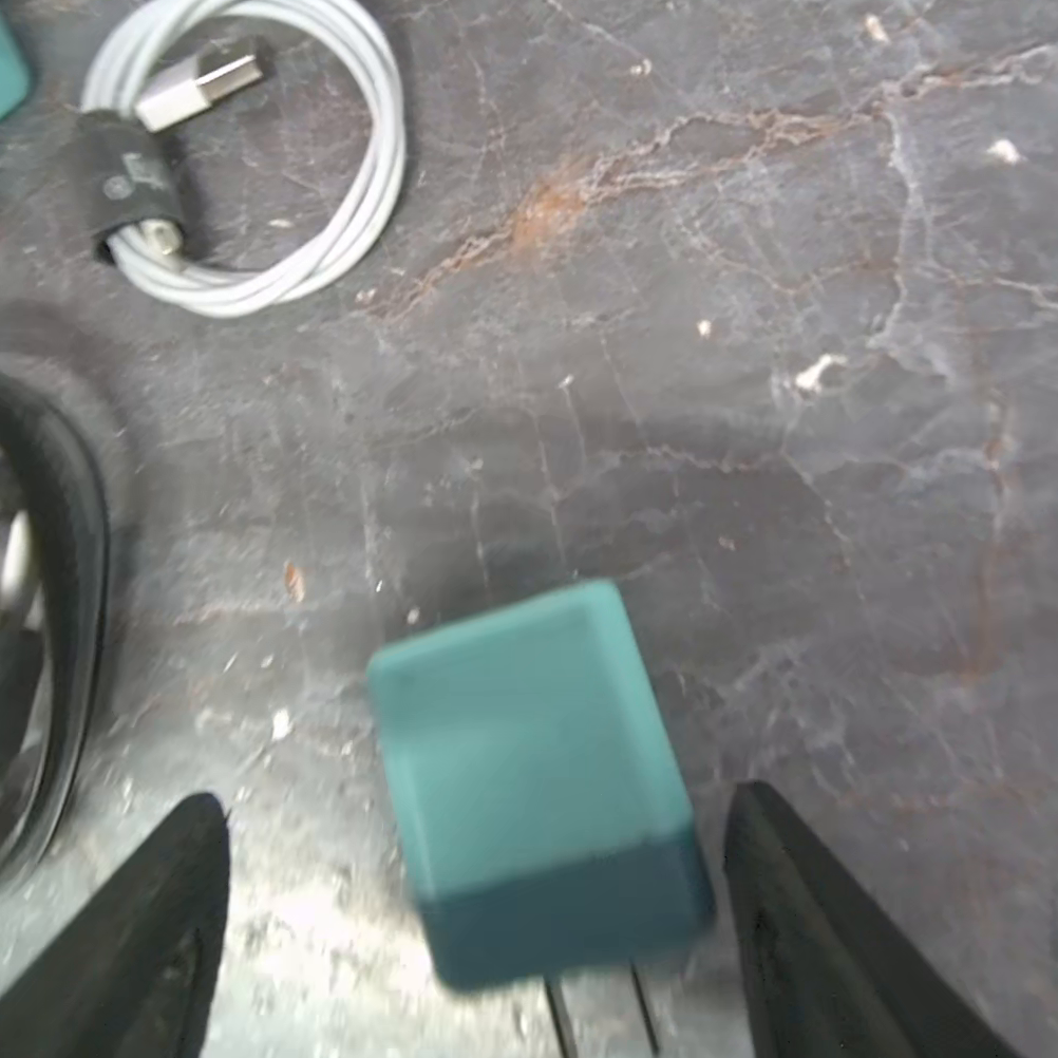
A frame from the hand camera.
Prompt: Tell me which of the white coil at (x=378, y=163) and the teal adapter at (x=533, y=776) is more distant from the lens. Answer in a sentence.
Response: The more distant is the white coil.

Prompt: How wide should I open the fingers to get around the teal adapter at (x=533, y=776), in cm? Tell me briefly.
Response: About 4.1 centimetres across.

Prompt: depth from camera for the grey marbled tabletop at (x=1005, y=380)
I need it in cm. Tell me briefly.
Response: 11.7 centimetres or so.

